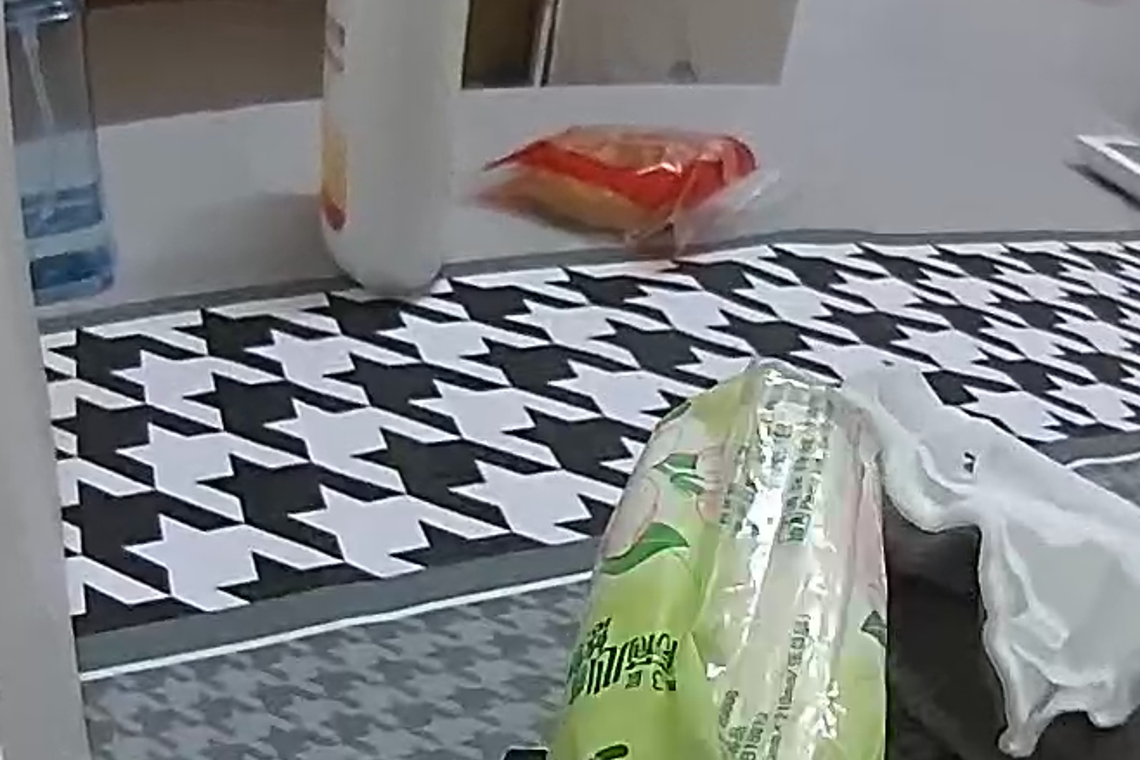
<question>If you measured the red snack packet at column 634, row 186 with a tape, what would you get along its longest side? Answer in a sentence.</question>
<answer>The physical length of the red snack packet at column 634, row 186 comes to roughly 8.6 centimeters.</answer>
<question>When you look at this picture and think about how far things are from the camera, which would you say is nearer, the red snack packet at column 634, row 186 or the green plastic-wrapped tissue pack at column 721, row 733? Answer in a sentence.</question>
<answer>Of the red snack packet at column 634, row 186 and the green plastic-wrapped tissue pack at column 721, row 733, the camera is closer to the green plastic-wrapped tissue pack.</answer>
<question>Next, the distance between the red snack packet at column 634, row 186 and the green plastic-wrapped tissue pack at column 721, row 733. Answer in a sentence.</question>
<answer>The distance of the red snack packet at column 634, row 186 from the green plastic-wrapped tissue pack at column 721, row 733 is about 25.9 centimeters.</answer>
